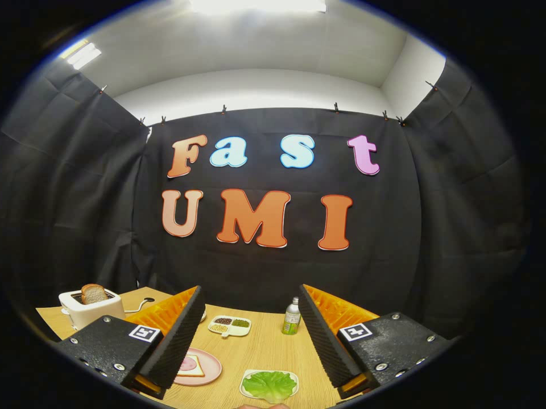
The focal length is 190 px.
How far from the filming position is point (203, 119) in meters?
1.193

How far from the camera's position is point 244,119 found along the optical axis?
112.9cm

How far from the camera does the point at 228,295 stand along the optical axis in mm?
885

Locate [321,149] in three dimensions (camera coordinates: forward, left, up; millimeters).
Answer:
(1008, -284, 361)

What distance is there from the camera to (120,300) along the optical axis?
1.136 ft

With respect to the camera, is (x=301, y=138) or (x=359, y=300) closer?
(x=359, y=300)

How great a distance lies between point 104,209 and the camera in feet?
2.878

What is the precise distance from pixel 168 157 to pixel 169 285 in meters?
1.042

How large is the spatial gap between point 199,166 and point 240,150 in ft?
0.937

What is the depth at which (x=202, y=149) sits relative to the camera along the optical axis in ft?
3.668

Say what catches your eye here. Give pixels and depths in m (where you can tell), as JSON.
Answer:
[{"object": "white toaster", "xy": [90, 308]}, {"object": "small green bottle", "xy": [291, 316], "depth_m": 0.535}, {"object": "white divided dish", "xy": [230, 325], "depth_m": 0.556}, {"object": "pink plate", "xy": [209, 372]}, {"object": "small white tray", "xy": [250, 372]}]

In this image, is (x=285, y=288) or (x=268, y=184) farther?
(x=268, y=184)

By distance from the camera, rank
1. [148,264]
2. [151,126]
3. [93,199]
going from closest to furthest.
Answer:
[93,199] → [148,264] → [151,126]

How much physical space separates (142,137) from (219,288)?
149.5cm

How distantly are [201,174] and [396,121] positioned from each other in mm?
1456

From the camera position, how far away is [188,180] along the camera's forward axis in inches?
42.50

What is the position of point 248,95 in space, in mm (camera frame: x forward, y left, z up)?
(1374, 187, 1107)

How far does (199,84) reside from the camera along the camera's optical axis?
1473mm
